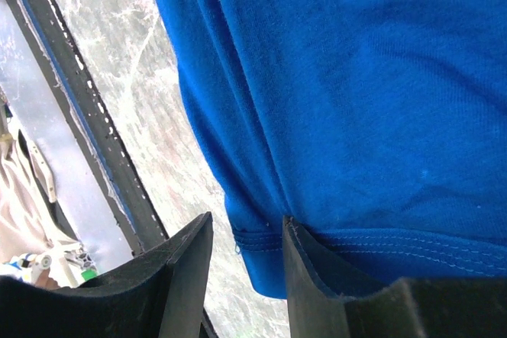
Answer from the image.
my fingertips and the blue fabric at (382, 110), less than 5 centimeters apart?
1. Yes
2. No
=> 2
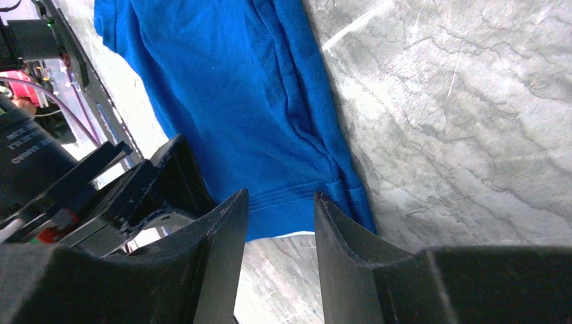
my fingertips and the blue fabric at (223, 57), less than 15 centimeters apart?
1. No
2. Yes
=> 2
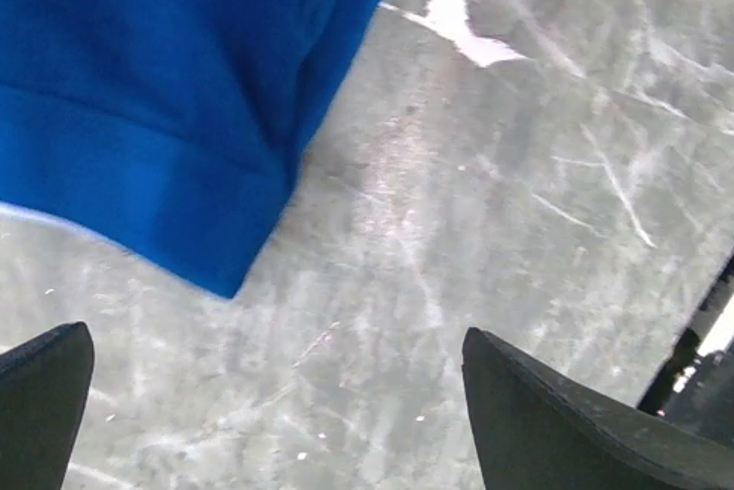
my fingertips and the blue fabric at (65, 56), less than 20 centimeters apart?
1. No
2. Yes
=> 2
